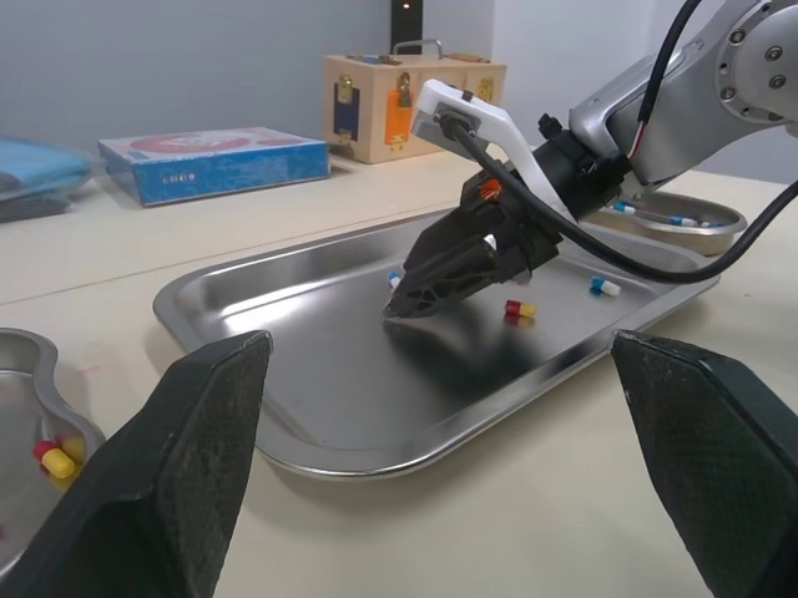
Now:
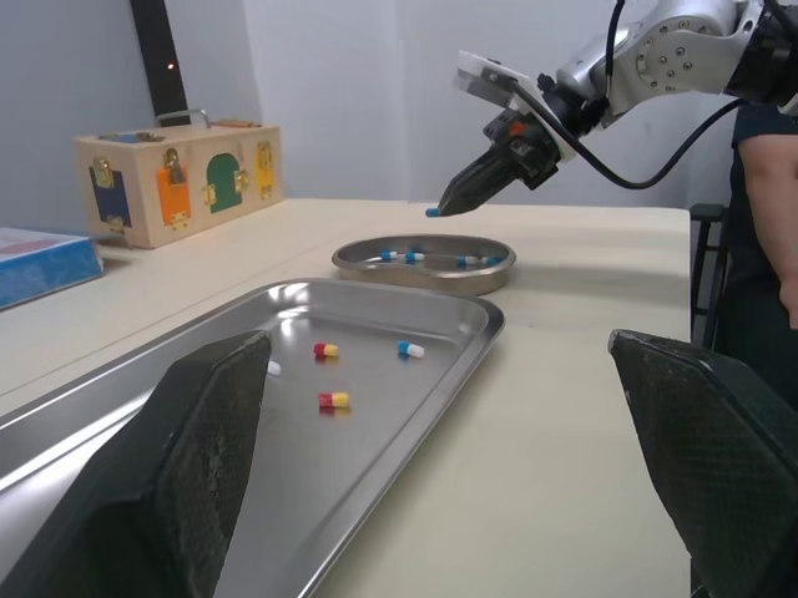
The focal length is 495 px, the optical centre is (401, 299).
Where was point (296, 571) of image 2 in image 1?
[471, 414]
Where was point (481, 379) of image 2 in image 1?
[676, 328]
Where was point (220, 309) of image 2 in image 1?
[427, 215]
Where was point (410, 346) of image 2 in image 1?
[606, 283]
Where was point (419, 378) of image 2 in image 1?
[607, 311]
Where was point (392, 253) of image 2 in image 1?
hidden
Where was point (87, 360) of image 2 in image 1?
[313, 237]
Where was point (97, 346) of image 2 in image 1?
[321, 229]
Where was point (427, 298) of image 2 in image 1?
[632, 241]
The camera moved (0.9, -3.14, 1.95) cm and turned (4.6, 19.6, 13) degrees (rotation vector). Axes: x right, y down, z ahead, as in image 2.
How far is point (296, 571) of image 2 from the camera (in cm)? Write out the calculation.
Match in image 1: (471, 414)
Lens distortion: small
Without the rotation = (471, 414) rotated by (-4.6, -19.6, -13) degrees = (331, 457)
Shift in y = 457 − 571 = -114 px
Pixels from centre = 457 − 299 = 158 px
Depth = (focal length × move down − pixels from centre × move ahead) ÷ shift = (495 × (-3.14) − 158 × 1.95) ÷ (-114) = (-1554.3 − 308.1) ÷ (-114) = -1862.4 ÷ (-114) = 16.3 cm
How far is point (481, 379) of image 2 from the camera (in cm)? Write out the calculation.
Match in image 1: (676, 328)
Lens distortion: small
Without the rotation = (676, 328) rotated by (-4.6, -19.6, -13) degrees = (489, 325)
Shift in y = 325 − 379 = -54 px
Pixels from centre = 325 − 299 = 26 px
Depth = (focal length × move down − pixels from centre × move ahead) ÷ shift = (495 × (-3.14) − 26 × 1.95) ÷ (-54) = (-1554.3 − 50.7) ÷ (-54) = -1605 ÷ (-54) = 29.7 cm
